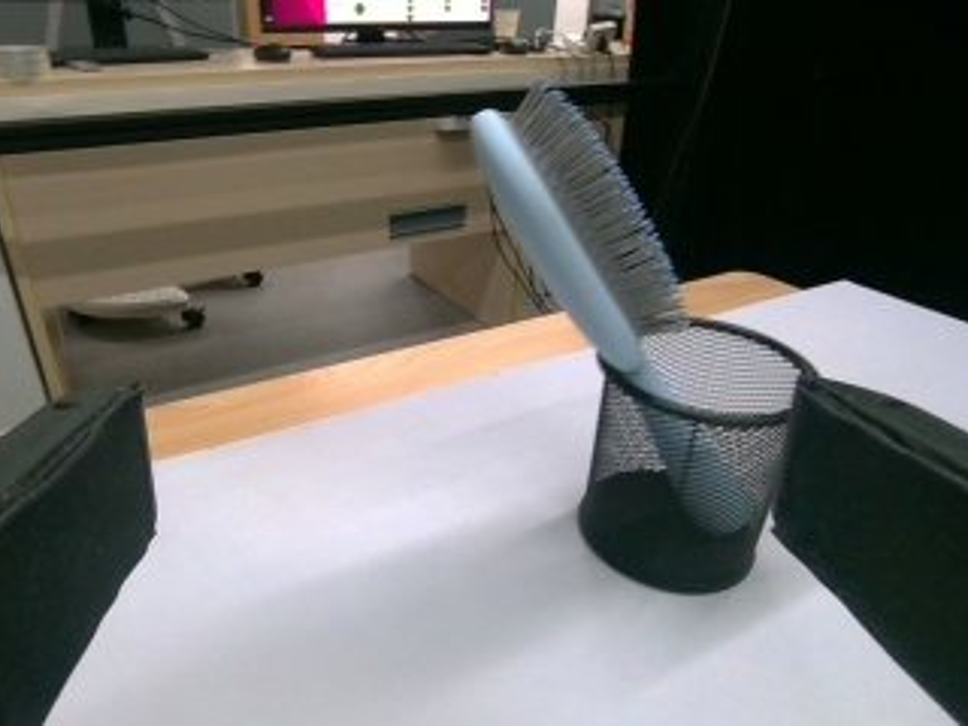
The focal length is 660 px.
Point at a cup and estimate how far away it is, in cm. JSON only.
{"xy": [685, 461], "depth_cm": 26.4}
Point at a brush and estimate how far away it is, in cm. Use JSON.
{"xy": [567, 201], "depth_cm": 22.7}
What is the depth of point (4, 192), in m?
1.17
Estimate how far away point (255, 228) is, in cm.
142.0
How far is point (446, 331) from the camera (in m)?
1.90
